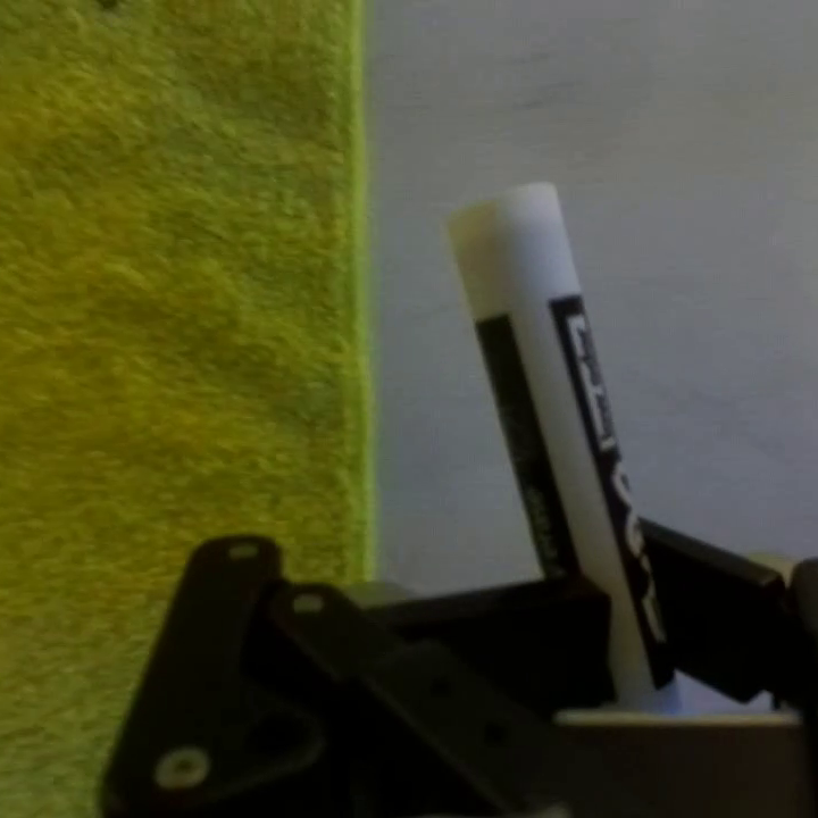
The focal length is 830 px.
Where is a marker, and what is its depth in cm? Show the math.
Position in the image: (509, 236)
Edges: (513, 463), (615, 437)
Span in pixels = √((615 − 513)² + (463 − 437)²) = 105 px
True span ≈ 1.7 cm
Distance = focal length × true span ÷ span in pixels = 830 × 1.7 ÷ 105 = 13.4 cm
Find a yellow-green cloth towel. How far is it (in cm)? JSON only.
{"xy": [30, 365], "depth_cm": 18.5}
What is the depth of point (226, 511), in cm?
18.8
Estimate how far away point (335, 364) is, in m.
0.190
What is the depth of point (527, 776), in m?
0.076
